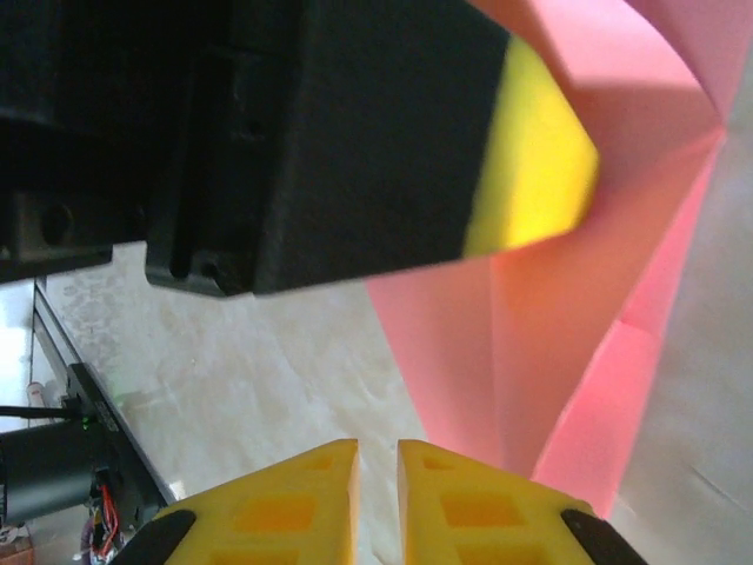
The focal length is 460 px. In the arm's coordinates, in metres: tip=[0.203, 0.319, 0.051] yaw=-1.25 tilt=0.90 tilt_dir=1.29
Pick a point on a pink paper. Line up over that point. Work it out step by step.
Pink paper: pixel (539, 338)
Going straight down, the gripper lands at: (492, 421)
Gap right in the picture ≈ 0.014 m
Gap up in the picture ≈ 0.023 m
Picture right, in the arm's axes = (cos(yaw), sin(yaw)) = (cos(-1.25), sin(-1.25)) = (0.315, -0.949)
Picture up, in the arm's axes = (-sin(yaw), cos(yaw)) = (0.949, 0.315)
Move = gap right · picture right + gap up · picture up = 0.014 · (0.315, -0.949) + 0.023 · (0.949, 0.315) = (0.026, -0.006) m
Target = tip + move = (0.203, 0.319) + (0.026, -0.006) = (0.229, 0.313) m
Distance to move = √(0.026² + (-0.006)²) = 0.027 m
Lined up already (within 0.02 m)? 0.027 ≥ 0.02, so no
